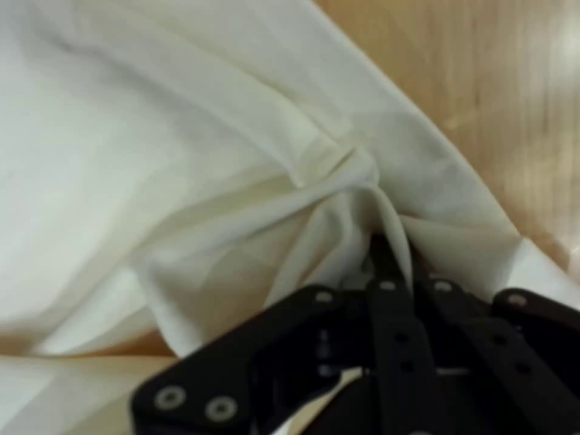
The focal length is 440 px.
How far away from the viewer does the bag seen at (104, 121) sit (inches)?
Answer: Roughly 6.1 inches from the viewpoint.
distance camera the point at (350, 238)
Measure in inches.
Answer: About 6.2 inches.
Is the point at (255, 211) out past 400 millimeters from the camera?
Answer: No
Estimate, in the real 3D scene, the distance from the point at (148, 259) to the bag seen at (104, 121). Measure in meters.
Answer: About 0.053 meters.
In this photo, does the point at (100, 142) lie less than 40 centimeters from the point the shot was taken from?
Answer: Yes
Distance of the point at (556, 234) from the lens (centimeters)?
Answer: I'd say 16.9 centimeters.
